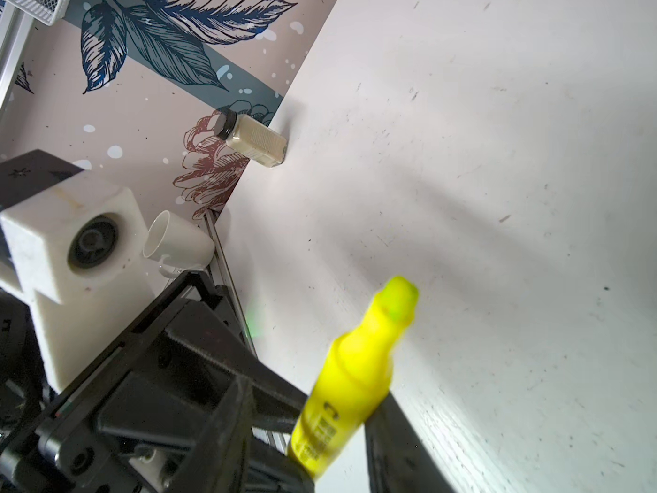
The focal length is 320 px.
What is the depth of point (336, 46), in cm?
48.4
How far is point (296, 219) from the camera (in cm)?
42.5
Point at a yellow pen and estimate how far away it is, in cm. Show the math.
Position in the image: (350, 390)
Endpoints: (324, 362), (387, 391)
Apparent span = sqrt((387 - 324)^2 + (391 - 362)^2) = 69 px
Physical span ≈ 1.5 cm
Depth = focal length * physical span / apparent span = 320 * 1.5 / 69 = 7.0 cm
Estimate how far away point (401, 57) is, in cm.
36.6
